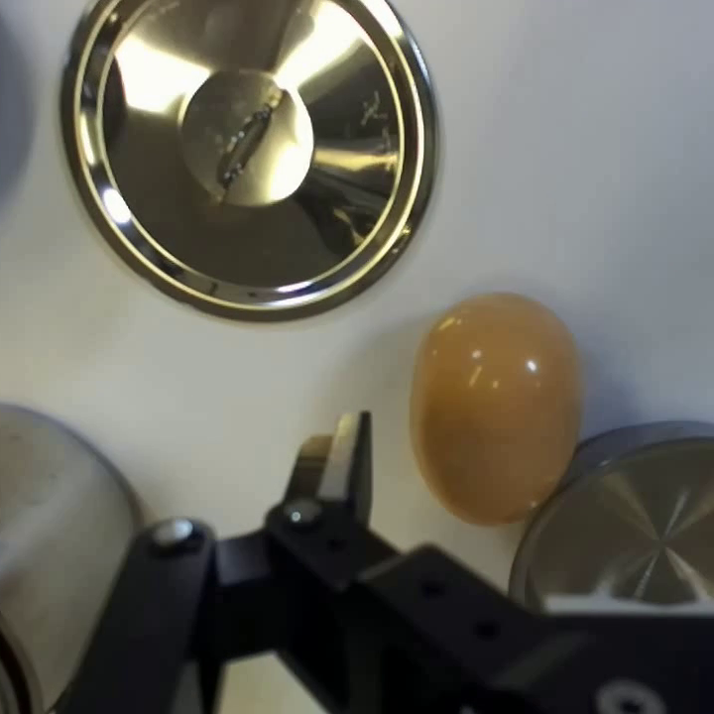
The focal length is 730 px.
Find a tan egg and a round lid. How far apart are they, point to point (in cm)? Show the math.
Tan egg: at (496, 407), depth ~ 17.3 cm
Round lid: at (251, 149), depth ~ 19.4 cm
Offset in the image plane ~ 9.2 cm
Depth offset = 19.4 - 17.3 = 2.1 cm
Straight-line distance = sqrt(offset in the image plane**2 + depth offset**2) = sqrt(9.2**2 + 2.1**2) = 9.4 cm
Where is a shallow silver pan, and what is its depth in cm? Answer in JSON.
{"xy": [666, 526], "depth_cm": 20.3}
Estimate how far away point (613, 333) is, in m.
0.205
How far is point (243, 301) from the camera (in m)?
0.208
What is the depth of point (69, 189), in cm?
20.4
